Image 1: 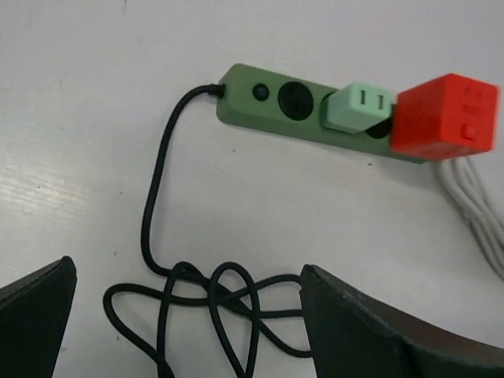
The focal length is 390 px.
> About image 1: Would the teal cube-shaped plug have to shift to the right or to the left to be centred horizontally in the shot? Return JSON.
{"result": "left"}
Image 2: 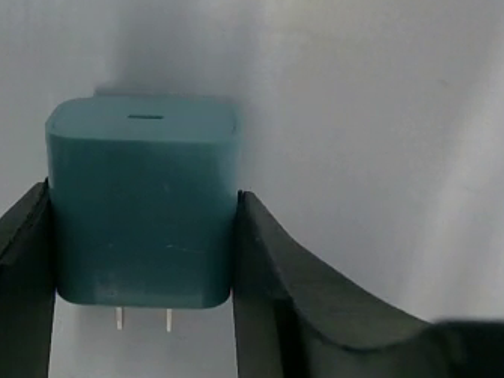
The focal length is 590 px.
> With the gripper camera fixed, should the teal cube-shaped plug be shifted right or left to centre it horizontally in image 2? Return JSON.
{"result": "right"}
